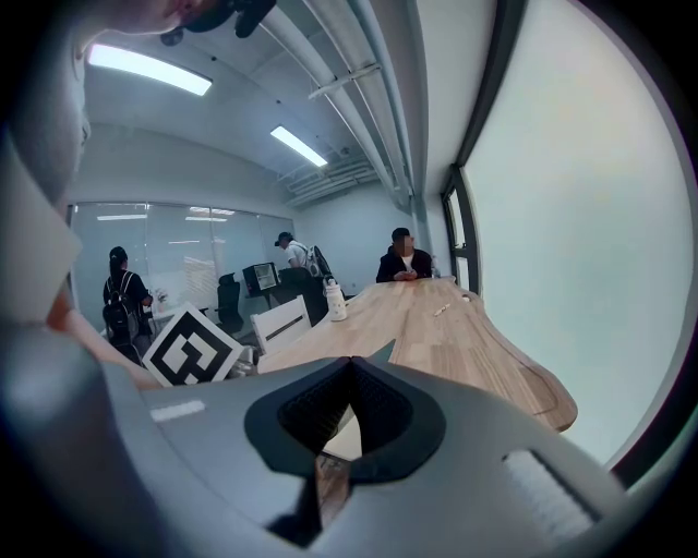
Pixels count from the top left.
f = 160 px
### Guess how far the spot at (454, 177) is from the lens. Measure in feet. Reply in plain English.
The image puts the spot at (454, 177) at a depth of 4.1 ft.

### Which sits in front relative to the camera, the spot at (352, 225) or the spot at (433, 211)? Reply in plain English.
In the depth comparison of the spot at (352, 225) and the spot at (433, 211), the closer one is the spot at (433, 211).

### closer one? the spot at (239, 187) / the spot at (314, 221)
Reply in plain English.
Between the spot at (239, 187) and the spot at (314, 221), the one closer to the camera is the spot at (239, 187).

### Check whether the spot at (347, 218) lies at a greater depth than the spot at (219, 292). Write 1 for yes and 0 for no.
1

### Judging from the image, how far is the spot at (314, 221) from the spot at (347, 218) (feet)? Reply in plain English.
The spot at (314, 221) and the spot at (347, 218) sit about 3.0 ft from each other.

